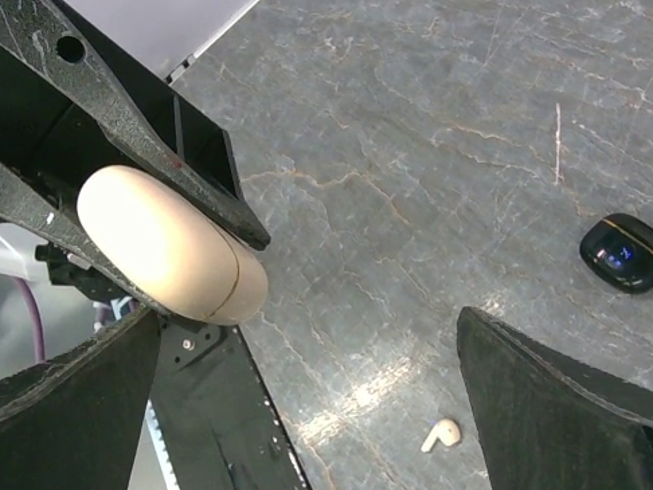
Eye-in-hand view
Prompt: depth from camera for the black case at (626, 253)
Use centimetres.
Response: 34.4 cm

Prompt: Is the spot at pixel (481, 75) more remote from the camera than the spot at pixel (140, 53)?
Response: No

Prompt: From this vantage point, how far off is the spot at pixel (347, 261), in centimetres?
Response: 45.9 cm

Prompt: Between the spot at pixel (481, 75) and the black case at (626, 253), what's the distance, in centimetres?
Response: 19.7 cm

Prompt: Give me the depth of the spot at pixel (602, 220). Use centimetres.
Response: 35.9 cm

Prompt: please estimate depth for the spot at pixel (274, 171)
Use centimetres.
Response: 52.5 cm

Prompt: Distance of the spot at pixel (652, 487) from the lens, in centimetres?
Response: 6.5 cm

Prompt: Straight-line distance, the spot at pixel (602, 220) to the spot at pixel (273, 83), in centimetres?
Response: 35.4 cm

